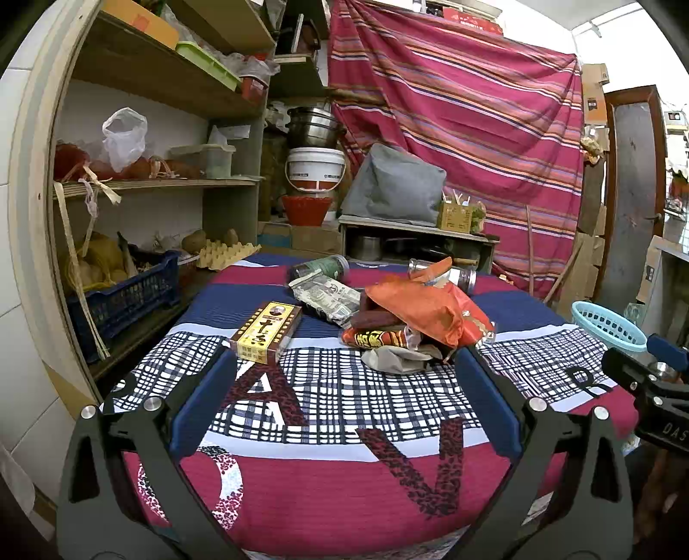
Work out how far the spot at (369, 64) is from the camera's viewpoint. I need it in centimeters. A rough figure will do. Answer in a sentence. The spot at (369, 64) lies at roughly 121 cm from the camera.
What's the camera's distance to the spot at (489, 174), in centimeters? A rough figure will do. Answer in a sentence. In camera coordinates, the spot at (489, 174) has a depth of 139 cm.
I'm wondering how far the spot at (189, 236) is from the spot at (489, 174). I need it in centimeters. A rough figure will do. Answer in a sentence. The spot at (189, 236) lies at a distance from the spot at (489, 174) of about 164 cm.
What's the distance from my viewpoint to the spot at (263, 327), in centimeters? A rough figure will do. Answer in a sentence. The camera is separated from the spot at (263, 327) by 32 cm.
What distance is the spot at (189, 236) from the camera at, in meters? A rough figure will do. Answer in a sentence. Looking through the camera, the spot at (189, 236) is about 0.86 m away.
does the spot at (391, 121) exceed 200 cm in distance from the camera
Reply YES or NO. NO
